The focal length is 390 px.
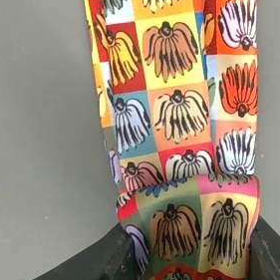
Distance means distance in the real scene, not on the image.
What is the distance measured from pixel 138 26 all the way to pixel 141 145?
3.8cm

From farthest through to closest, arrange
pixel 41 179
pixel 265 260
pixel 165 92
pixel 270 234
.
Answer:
pixel 41 179 > pixel 165 92 > pixel 270 234 > pixel 265 260

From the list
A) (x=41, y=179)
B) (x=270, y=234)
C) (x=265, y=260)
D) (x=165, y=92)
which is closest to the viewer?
(x=265, y=260)

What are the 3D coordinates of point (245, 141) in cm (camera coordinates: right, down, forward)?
(3.7, 0.1, 13.5)

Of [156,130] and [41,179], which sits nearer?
[156,130]

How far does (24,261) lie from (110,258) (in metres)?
0.078

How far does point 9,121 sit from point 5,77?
0.053 ft

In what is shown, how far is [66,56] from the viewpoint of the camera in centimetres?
14.4

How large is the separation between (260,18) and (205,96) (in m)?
0.034

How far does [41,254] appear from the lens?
15.8 cm

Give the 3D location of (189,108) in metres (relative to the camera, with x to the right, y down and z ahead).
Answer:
(0.017, -0.011, 0.131)

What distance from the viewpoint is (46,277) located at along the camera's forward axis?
0.281 feet

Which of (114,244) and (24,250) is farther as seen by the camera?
(24,250)

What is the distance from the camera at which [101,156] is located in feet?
0.488

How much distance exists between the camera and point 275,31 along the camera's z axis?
0.134 m

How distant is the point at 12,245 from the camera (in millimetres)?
159

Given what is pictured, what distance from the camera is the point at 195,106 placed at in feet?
0.430

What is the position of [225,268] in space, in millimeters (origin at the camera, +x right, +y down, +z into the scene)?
(25, 38, 111)

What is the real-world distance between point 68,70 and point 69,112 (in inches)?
0.58

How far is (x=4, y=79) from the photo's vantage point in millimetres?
148

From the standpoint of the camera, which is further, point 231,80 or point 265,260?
point 231,80

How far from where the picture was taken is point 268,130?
0.458 ft
